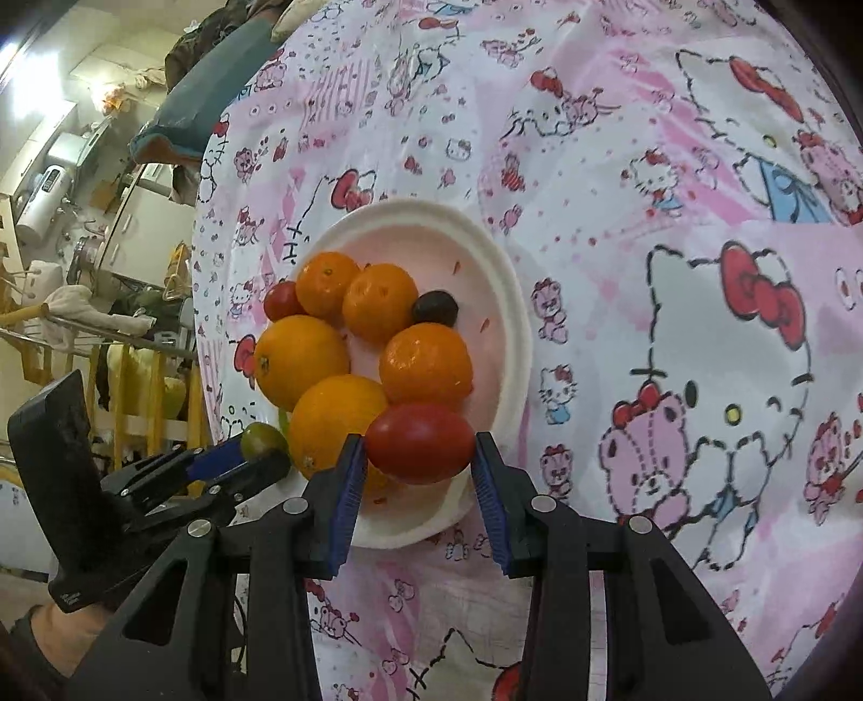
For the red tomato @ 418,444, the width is 38mm.
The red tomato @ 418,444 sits 108mm from the camera.
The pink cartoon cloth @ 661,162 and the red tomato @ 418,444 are 164mm apart.
